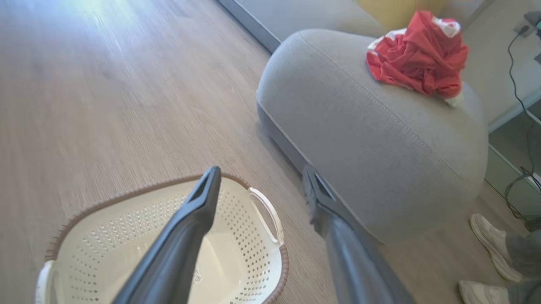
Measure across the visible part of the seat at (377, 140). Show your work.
Real size ≈ 56.2 cm
Endpoints: (259, 83), (479, 190)
Apparent size = sqrt((479 - 259)^2 + (190 - 83)^2) = 245 px
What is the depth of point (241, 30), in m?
1.18
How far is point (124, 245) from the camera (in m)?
0.36
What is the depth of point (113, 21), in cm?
79.3
